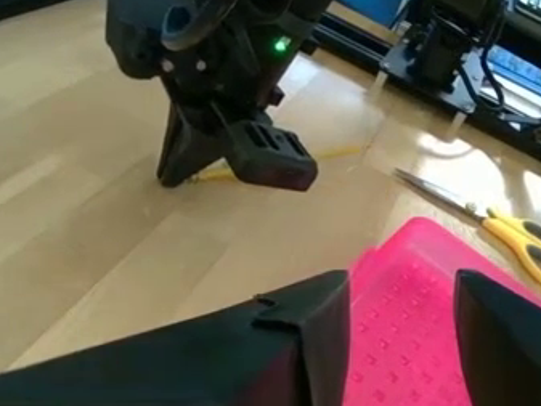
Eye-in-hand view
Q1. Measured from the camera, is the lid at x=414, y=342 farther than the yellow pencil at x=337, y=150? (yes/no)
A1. no

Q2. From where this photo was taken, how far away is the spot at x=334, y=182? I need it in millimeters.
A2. The depth of the spot at x=334, y=182 is 453 millimeters.

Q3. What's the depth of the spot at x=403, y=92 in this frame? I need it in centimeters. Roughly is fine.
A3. Relative to the camera, the spot at x=403, y=92 sits at a depth of 63 centimeters.

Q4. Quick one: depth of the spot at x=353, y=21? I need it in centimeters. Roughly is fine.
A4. The camera sees the spot at x=353, y=21 at a depth of 71 centimeters.

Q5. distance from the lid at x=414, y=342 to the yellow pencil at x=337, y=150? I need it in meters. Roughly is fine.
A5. The real-world distance between the lid at x=414, y=342 and the yellow pencil at x=337, y=150 is approximately 0.21 meters.

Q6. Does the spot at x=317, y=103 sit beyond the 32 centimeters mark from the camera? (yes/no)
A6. yes

